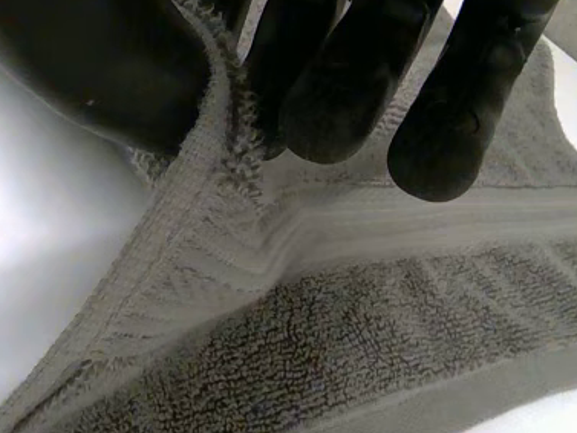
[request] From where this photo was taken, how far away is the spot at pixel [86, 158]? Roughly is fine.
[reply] 21 cm
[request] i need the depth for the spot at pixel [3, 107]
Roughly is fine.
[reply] 20 cm
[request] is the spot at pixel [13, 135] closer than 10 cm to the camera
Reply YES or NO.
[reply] NO
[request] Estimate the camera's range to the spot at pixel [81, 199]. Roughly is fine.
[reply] 20 cm
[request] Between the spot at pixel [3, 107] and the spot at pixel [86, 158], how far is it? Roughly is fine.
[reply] 3 cm
